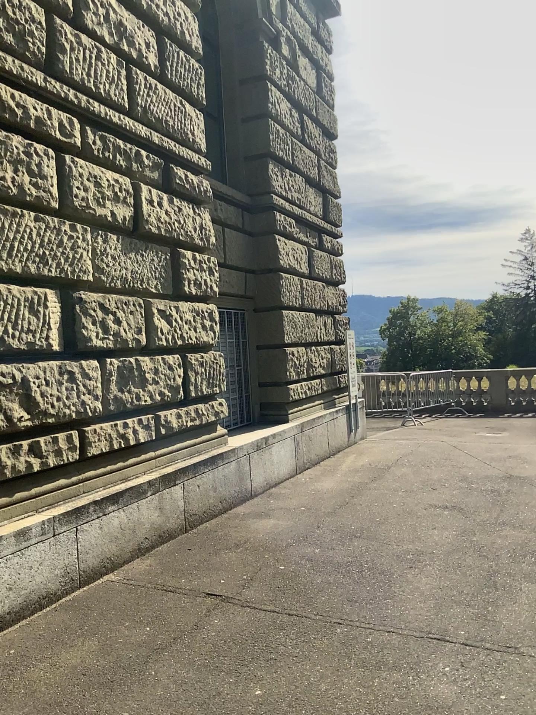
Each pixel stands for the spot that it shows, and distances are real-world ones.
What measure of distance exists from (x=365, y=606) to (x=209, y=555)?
1.35 metres

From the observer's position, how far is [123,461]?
478cm

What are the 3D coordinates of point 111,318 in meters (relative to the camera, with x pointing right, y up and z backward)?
(-1.24, 0.25, -4.76)

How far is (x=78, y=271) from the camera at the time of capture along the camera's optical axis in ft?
14.5

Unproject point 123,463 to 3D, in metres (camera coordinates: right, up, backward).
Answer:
(-1.15, -0.91, -4.76)

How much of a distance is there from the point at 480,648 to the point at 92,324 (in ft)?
11.0

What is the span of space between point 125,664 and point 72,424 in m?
1.77

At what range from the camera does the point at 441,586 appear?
150 inches

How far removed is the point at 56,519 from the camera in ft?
12.9

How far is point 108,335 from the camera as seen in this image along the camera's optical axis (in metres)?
4.72

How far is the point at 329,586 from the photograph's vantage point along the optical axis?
3.85 meters

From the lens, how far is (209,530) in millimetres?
4988

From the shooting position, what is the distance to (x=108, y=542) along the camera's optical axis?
4.27m

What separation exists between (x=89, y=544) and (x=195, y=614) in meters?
1.01

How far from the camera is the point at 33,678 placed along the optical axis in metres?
2.90

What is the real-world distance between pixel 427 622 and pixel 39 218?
3.55 metres

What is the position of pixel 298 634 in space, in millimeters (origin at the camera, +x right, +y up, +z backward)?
(176, -1565, -3275)
